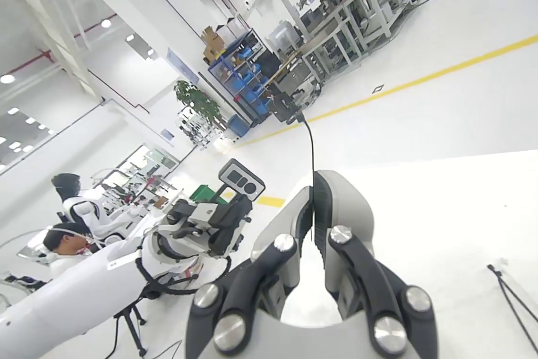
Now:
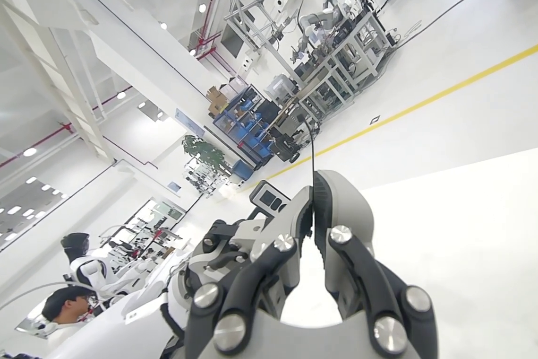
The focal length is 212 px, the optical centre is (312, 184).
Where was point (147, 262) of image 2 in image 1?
[139, 208]
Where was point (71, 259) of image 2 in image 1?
[63, 198]
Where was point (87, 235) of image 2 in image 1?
[77, 176]
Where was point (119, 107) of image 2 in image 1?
[104, 37]
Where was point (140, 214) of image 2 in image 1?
[133, 160]
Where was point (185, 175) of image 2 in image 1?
[179, 123]
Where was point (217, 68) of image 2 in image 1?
[216, 2]
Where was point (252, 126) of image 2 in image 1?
[250, 79]
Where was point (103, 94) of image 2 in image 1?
[84, 19]
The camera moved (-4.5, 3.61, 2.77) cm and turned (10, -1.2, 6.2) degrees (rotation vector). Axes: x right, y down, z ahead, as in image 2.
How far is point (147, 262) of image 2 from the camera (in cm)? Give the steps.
Match in image 1: (139, 208)
Lens distortion: small
With the camera's turn undone = (139, 208) rotated by (-10, 1.2, -6.2) degrees = (145, 265)
Parallax in y = 265 − 262 = 3 px, too small to triangulate
Estimated depth ≈ 239.0 cm
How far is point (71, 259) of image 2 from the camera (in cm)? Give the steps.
Match in image 1: (63, 198)
Lens distortion: small
With the camera's turn undone = (63, 198) rotated by (-10, 1.2, -6.2) degrees = (69, 262)
Parallax in y = 262 − 259 = 3 px, too small to triangulate
Estimated depth ≈ 190.3 cm
